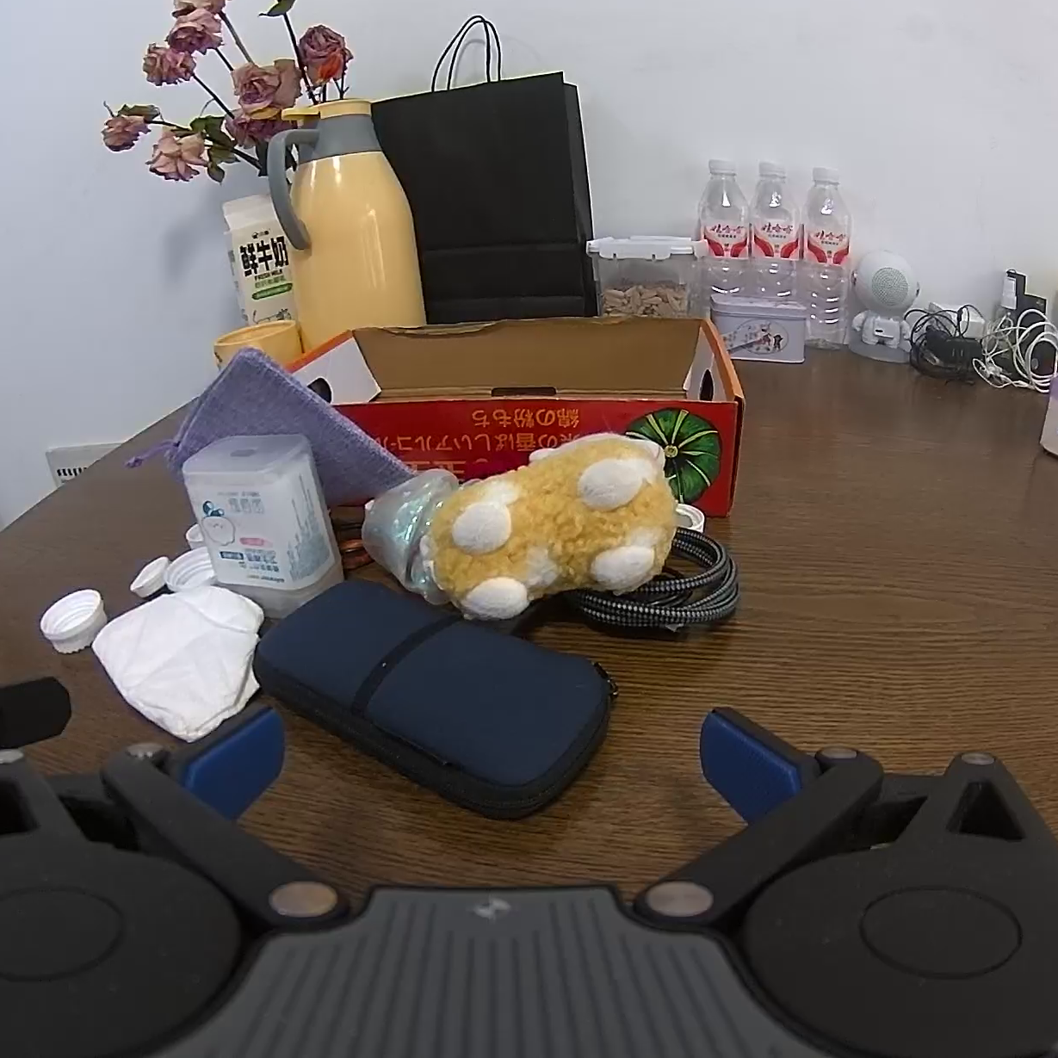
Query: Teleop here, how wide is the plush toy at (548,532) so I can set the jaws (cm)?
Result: 5.8 cm
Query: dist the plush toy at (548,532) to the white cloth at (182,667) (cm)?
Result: 17.5 cm
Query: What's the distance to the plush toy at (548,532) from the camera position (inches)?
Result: 9.6 in
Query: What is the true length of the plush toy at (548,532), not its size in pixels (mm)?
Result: 101 mm
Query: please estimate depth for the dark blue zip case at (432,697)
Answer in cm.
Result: 21.5 cm
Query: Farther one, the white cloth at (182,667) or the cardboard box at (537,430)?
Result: the cardboard box
